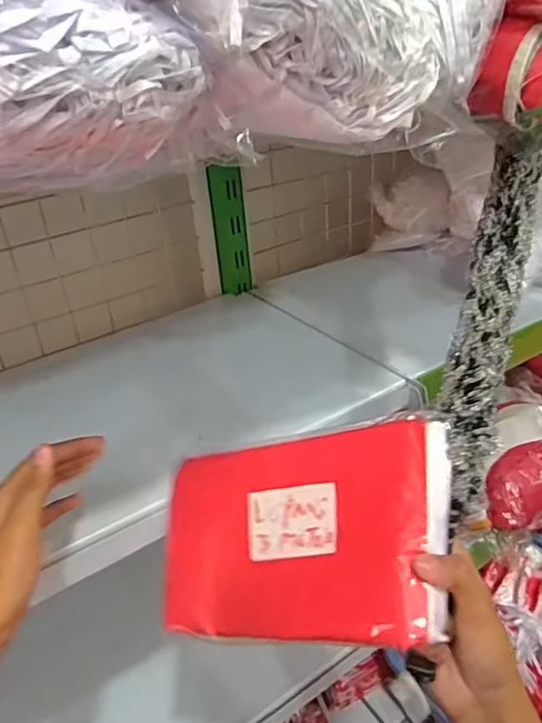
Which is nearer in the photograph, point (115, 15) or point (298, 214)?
point (115, 15)

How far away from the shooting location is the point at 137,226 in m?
0.758

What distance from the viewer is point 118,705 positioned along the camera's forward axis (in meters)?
0.692

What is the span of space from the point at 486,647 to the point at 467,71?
1.135 feet

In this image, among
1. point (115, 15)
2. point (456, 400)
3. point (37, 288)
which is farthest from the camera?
point (37, 288)

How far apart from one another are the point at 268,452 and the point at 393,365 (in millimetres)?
245

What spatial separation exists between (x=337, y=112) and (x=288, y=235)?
0.605 meters

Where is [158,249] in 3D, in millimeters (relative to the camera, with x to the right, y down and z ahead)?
(-155, -155, 793)

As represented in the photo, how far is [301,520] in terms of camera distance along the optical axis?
0.411 metres

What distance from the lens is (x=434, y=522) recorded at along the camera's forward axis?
355 mm

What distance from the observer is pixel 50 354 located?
760 mm

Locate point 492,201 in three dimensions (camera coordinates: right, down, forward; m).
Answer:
(0.177, -0.127, 0.459)

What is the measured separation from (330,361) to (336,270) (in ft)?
1.033

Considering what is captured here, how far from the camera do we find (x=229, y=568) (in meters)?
0.429

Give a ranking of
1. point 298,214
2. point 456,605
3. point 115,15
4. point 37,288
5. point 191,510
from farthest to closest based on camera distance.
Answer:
point 298,214
point 37,288
point 191,510
point 456,605
point 115,15

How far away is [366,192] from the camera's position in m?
0.940

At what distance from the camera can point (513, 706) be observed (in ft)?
1.130

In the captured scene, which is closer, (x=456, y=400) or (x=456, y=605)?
(x=456, y=605)

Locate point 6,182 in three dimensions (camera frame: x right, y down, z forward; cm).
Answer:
(-12.0, -8.1, 26.1)

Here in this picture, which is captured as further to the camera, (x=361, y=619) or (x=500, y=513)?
(x=500, y=513)

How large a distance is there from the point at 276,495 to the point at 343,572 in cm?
8.1

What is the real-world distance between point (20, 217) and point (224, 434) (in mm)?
370

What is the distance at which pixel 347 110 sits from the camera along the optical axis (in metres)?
0.309
